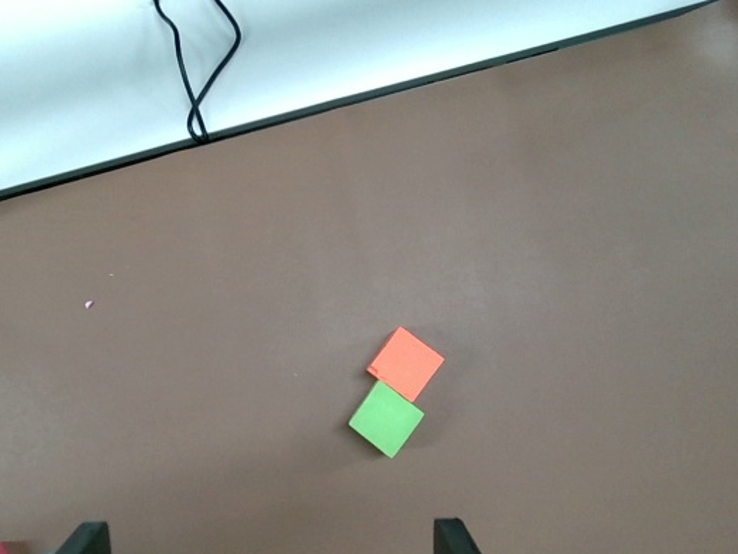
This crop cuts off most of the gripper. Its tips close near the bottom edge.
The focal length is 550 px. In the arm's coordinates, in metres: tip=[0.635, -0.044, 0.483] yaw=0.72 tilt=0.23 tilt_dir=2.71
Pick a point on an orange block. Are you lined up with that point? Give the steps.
Orange block: pixel (406, 364)
Where the gripper would land: (337, 418)
Error right in the picture ≈ 0.077 m
Error up in the picture ≈ 0.060 m
Picture right, in the arm's axes = (cos(yaw), sin(yaw)) = (cos(0.72), sin(0.72)) = (0.752, 0.659)
Picture up, in the arm's axes = (-sin(yaw), cos(yaw)) = (-0.659, 0.752)
Move = error right × picture right + error up × picture up = 0.077 × (0.752, 0.659) + 0.060 × (-0.659, 0.752) = (0.018, 0.096) m
Target = tip + move = (0.635, -0.044) + (0.018, 0.096) = (0.653, 0.052) m
Distance to move = √(0.018² + 0.096²) = 0.098 m
Lined up (within 0.02 m)? 0.098 ≥ 0.02, so no
